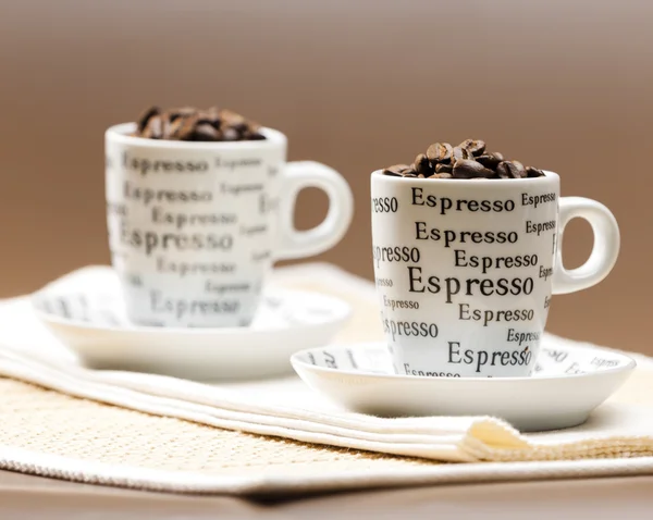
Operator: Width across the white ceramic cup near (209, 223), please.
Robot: Approx. 7.4 cm.
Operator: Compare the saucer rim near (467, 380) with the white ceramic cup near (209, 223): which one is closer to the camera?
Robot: The saucer rim.
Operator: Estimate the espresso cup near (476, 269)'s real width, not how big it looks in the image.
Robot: Approx. 7.2 cm.
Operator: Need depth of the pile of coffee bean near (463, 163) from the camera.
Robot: Approx. 77.7 cm.
